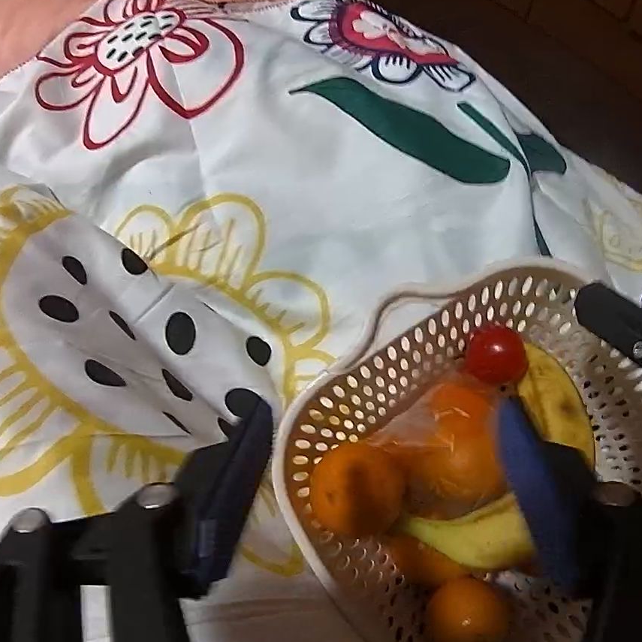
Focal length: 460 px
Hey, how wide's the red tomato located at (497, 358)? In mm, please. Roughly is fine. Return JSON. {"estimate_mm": 29}
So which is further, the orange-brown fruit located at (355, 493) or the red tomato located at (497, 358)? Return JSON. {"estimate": "red tomato"}
